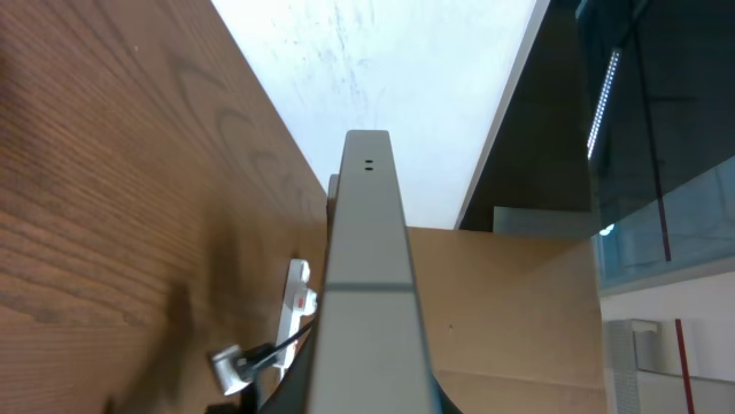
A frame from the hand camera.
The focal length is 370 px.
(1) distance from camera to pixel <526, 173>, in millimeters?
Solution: I'd estimate 1129 millimeters.
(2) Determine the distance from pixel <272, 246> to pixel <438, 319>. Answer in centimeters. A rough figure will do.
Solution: Looks like 63 centimeters.
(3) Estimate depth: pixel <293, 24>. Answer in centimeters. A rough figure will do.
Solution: I'd estimate 44 centimeters.
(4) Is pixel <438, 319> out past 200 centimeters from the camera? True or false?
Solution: False
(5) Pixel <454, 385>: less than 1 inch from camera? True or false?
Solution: False
